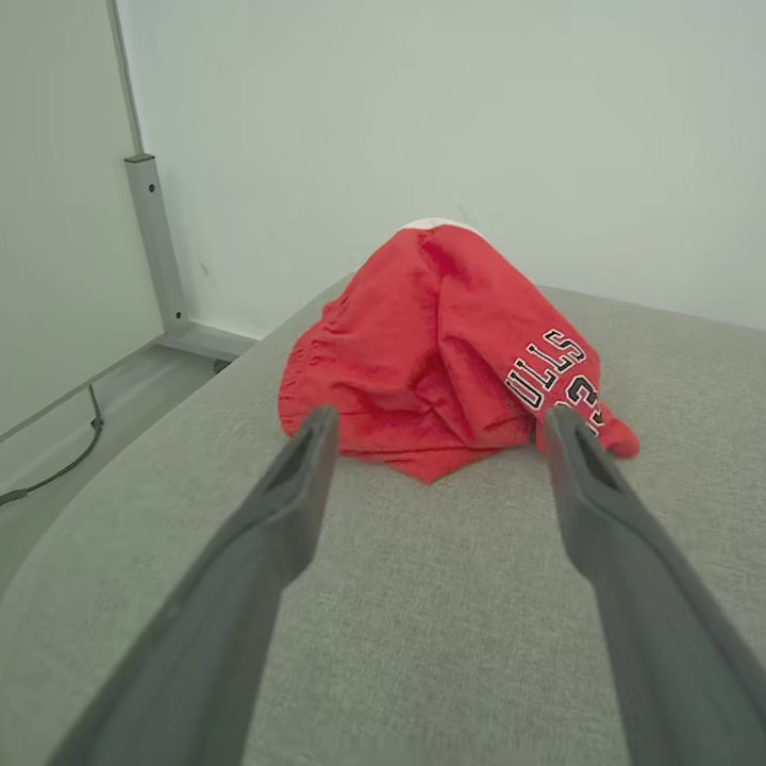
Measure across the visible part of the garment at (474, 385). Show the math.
Actual span ≈ 12.8 cm
Edges: (396, 468), (550, 305)
Span in the image = √((550 - 396)² + (468 - 305)²) = 224 px
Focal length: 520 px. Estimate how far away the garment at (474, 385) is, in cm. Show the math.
Distance from the camera = focal length · actual span / span in the image = 520 · 12.8 / 224 = 29.7 cm
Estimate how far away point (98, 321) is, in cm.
80.3
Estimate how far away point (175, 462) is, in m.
0.32
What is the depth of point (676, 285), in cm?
67.1
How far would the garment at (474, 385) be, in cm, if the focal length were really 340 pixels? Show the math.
Distance from the camera = focal length · actual span / span in the image = 340 · 12.8 / 224 = 19.4 cm
